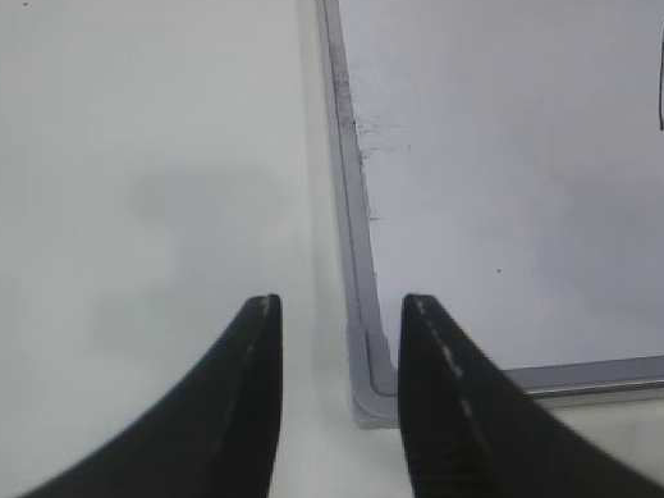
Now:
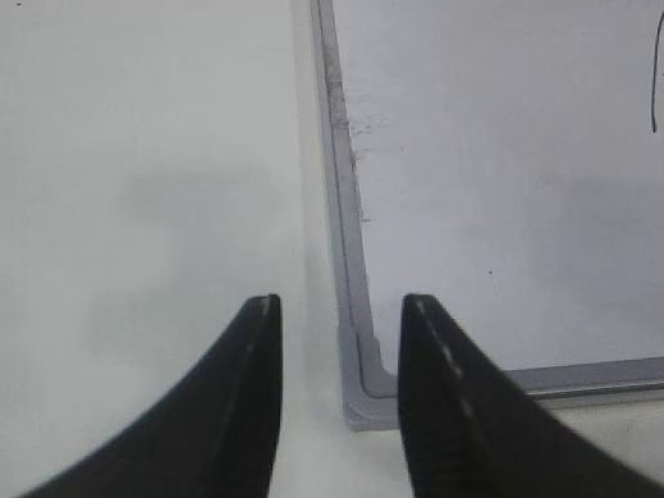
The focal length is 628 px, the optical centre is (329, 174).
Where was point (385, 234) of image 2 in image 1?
[393, 233]
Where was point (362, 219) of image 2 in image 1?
[370, 218]
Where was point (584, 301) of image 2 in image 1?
[592, 299]
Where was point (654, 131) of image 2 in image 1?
[661, 129]
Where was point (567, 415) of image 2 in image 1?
[570, 414]
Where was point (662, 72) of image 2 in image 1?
out of view
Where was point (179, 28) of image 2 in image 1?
[186, 28]
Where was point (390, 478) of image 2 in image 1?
[400, 475]
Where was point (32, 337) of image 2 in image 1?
[42, 335]
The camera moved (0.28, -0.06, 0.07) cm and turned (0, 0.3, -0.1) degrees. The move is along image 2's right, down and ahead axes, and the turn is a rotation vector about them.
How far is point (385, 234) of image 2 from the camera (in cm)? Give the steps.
Same point in image 1: (393, 233)
Lens distortion: small
With the camera's turn undone = (393, 233) rotated by (0, -0.3, 0.1) degrees = (390, 233)
Shift in x = 390 - 385 = 5 px, too small to triangulate
Depth by eye ≈ 35.7 cm
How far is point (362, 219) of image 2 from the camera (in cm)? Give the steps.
Same point in image 1: (370, 218)
Lens distortion: small
With the camera's turn undone = (370, 218) rotated by (0, -0.3, 0.1) degrees = (367, 218)
Shift in x = 367 - 362 = 5 px, too small to triangulate
Depth by eye ≈ 36.5 cm
